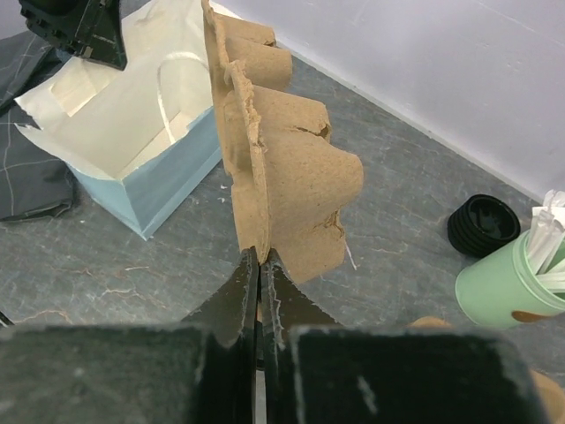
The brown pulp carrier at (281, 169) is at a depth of 0.137 m.
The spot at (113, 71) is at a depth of 0.396 m.
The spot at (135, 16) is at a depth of 0.403 m.
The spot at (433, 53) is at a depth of 0.674 m.
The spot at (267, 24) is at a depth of 0.835 m.
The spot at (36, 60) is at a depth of 0.597 m.
